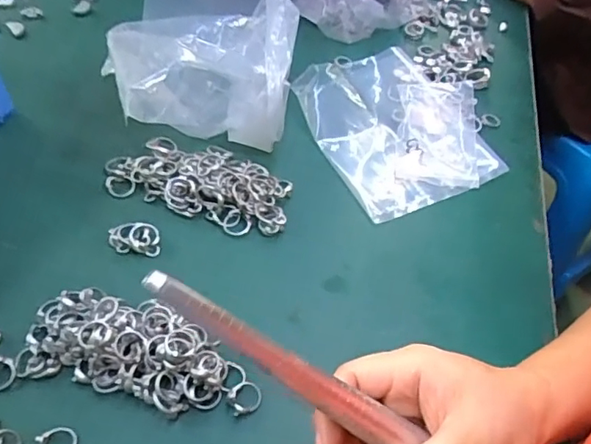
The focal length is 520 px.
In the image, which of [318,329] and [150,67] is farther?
[150,67]

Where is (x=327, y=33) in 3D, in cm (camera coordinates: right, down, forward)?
(4.0, -22.3, 63.8)

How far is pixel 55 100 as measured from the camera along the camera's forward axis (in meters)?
0.583

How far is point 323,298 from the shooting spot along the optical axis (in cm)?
41.0

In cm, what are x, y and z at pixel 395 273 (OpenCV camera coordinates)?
(8.3, 4.2, 42.6)

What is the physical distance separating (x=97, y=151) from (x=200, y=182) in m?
0.125

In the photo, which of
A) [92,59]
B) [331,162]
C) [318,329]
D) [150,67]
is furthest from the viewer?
[92,59]

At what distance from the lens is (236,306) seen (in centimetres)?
40.6

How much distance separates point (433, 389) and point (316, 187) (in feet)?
0.900

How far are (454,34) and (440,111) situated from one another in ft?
0.498

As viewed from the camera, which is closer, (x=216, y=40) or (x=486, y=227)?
(x=486, y=227)

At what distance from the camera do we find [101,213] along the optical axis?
0.471 meters

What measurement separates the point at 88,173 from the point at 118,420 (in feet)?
0.811

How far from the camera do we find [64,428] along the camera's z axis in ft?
1.135

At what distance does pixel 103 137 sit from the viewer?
53.5 centimetres

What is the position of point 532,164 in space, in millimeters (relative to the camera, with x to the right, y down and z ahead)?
(235, -57, 501)

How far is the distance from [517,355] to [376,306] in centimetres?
11.4

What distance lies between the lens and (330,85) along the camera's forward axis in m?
0.575

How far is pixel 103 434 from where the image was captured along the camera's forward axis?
0.343 metres

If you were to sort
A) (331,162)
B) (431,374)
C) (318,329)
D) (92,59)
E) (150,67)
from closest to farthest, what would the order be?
1. (431,374)
2. (318,329)
3. (150,67)
4. (331,162)
5. (92,59)

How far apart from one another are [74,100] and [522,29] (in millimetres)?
524

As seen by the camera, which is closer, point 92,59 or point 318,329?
point 318,329

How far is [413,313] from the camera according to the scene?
40.8cm
